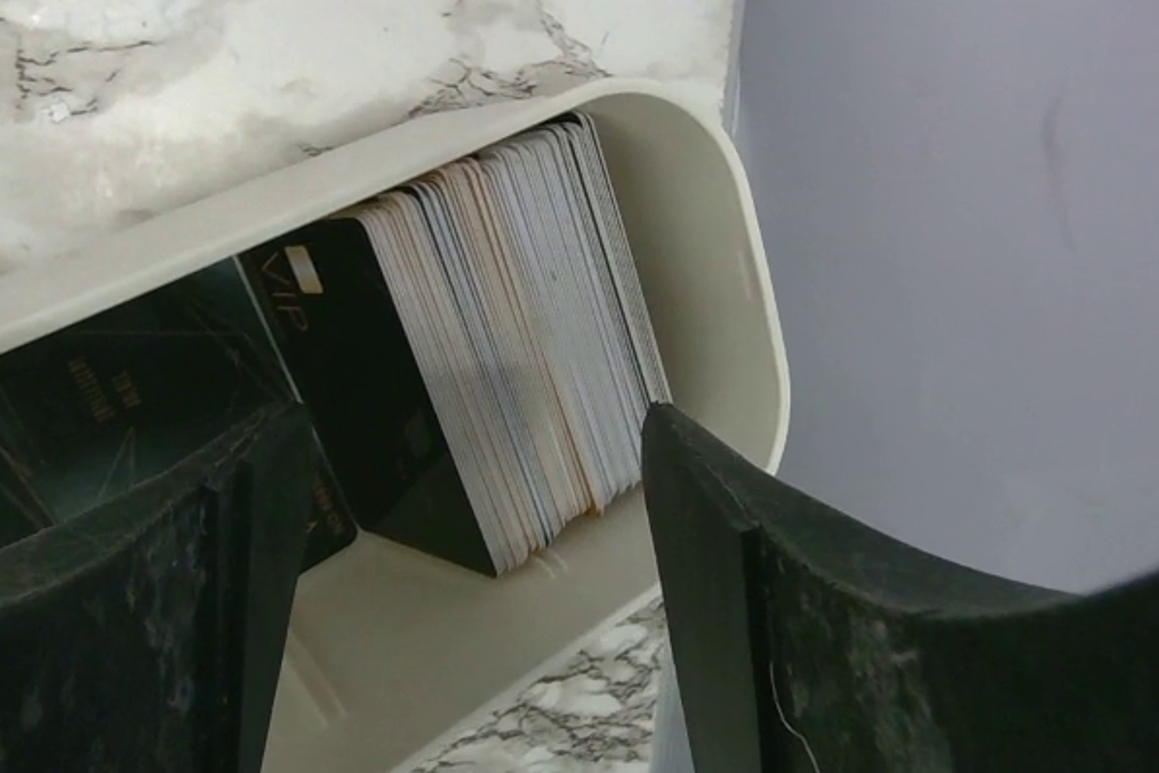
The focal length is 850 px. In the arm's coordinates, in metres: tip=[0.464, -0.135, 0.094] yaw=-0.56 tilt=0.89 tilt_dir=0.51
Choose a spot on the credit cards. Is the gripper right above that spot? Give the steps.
Credit cards: at (509, 344)
Where the gripper would land: (423, 397)
Error right in the picture ≈ 0.019 m
Error up in the picture ≈ 0.009 m
Picture right, in the arm's axes = (cos(yaw), sin(yaw)) = (cos(-0.56), sin(-0.56)) = (0.847, -0.531)
Picture up, in the arm's axes = (-sin(yaw), cos(yaw)) = (0.531, 0.847)
Move = error right × picture right + error up × picture up = 0.019 × (0.847, -0.531) + 0.009 × (0.531, 0.847) = (0.021, -0.002) m
Goal = tip + move = (0.464, -0.135) + (0.021, -0.002) = (0.485, -0.137) m
Length of the move = √(0.021² + (-0.002)²) = 0.021 m
Lined up (within 0.02 m)? 0.021 ≥ 0.02, so no
